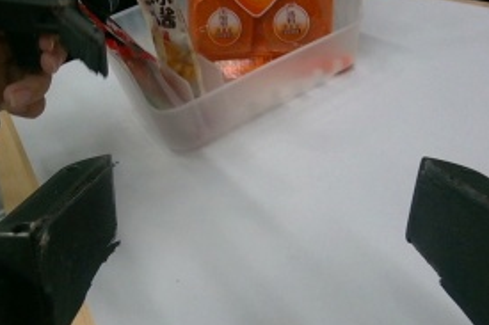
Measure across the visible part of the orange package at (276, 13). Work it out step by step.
Real span ≈ 14.3 cm
Endpoints: (189, 13), (331, 13)
Apparent span = 331 − 189 = 142 px
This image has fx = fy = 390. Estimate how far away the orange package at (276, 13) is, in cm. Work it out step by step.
Distance from the camera = focal length × real span / apparent span = 390 × 14.3 / 142 = 39.3 cm
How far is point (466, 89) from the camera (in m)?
0.33
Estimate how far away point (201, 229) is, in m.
0.27
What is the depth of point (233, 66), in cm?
41.4
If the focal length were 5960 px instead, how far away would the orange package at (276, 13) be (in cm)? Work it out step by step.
Distance from the camera = focal length × real span / apparent span = 5960 × 14.3 / 142 = 600.2 cm
